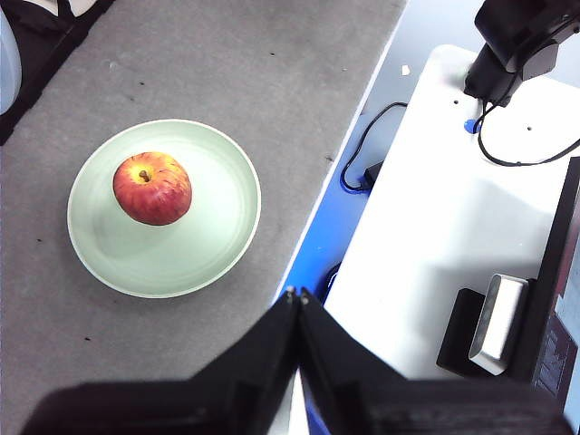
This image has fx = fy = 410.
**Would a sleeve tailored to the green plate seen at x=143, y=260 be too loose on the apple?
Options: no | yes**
yes

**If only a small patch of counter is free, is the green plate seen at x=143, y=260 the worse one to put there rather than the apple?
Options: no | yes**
yes

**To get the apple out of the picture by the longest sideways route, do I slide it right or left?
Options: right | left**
right

